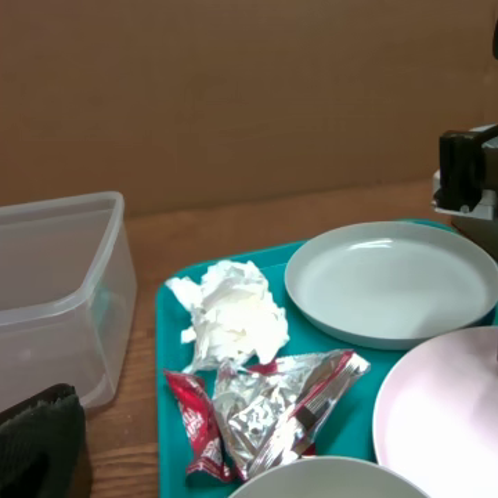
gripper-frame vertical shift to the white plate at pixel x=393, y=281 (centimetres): 14 down
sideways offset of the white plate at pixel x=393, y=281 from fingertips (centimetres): 9 right
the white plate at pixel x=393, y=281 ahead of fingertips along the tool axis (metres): 0.29
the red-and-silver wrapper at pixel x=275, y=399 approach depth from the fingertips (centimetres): 14
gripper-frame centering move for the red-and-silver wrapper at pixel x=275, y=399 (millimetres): 13 left, then 130 down
